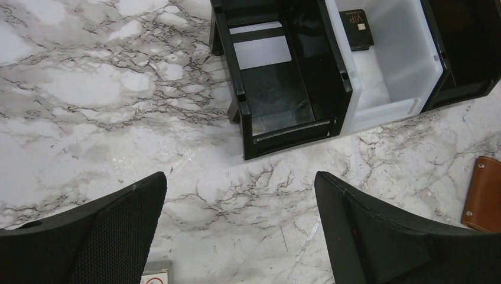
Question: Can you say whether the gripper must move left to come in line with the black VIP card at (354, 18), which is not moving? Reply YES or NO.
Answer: NO.

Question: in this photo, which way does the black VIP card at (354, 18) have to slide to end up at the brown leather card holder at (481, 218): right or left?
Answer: right

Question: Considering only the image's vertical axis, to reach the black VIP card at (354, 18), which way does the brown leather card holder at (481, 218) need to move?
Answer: up

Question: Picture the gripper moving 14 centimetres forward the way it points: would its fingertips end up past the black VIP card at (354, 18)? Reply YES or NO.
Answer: NO.

